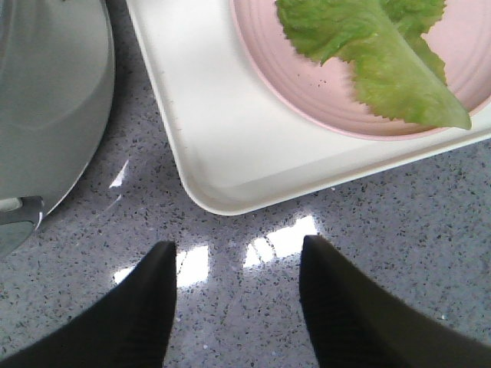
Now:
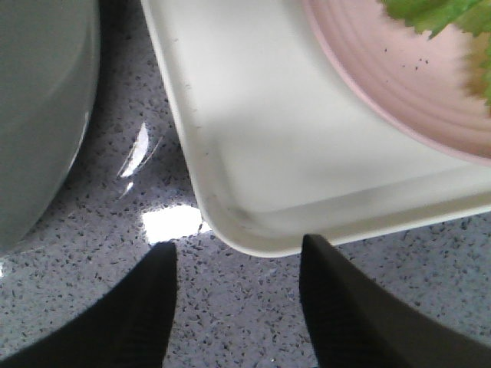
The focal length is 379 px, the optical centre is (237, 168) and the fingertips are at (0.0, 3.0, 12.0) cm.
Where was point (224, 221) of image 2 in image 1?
[199, 193]
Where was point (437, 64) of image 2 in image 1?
[331, 82]
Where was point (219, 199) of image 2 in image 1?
[195, 179]
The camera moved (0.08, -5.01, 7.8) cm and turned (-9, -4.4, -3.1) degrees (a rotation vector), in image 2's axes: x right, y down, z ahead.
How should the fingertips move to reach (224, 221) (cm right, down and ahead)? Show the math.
Match in image 1: (199, 193)
Lens distortion: small
Without the rotation = (199, 193) rotated by (9, 4.4, 3.1) degrees = (229, 132)
Shift in y = 132 - 221 = -89 px
Pixels from centre = 132 - 168 = -36 px
Depth = (focal length * move down - pixels from centre * move ahead) / shift = (379 * (-5.01) - (-36) * 7.8) / (-89) = (-1898.79 - (-280.8)) / (-89) = -1617.99 / (-89) = 18.2 cm
Right of the camera = (x - centre x) * depth / focal length = (224 - 237) * 18.2 / 379 = -0.6 cm
Down from the camera = (y - centre y) * depth / focal length = (221 - 168) * 18.2 / 379 = 2.5 cm
From the fingertips = (right, down, depth) - fingertips = (-0.6, 2.5, 18.2) - (0.0, 3.0, 12.0) = (-0.6, -0.5, 6.2) cm
Would the fingertips close on that exact spot? no
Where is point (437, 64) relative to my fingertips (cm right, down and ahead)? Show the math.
Match in image 1: (331, 82)
Lens distortion: small
Without the rotation = (331, 82) rotated by (9, 4.4, 3.1) degrees = (375, 20)
Shift in x = 375 - 437 = -62 px
Pixels from centre = 375 - 237 = 138 px
Depth = (focal length * move right - pixels from centre * move ahead) / shift = (379 * 0.08 - 138 * 7.8) / (-62) = (30.32 - 1076.4) / (-62) = -1046.08 / (-62) = 16.9 cm
Right of the camera = (x - centre x) * depth / focal length = (437 - 237) * 16.9 / 379 = 8.9 cm
Down from the camera = (y - centre y) * depth / focal length = (64 - 168) * 16.9 / 379 = -4.6 cm
From the fingertips = (right, down, depth) - fingertips = (8.9, -4.6, 16.9) - (0.0, 3.0, 12.0) = (8.9, -7.6, 4.9) cm
Would the fingertips close on that exact spot? no
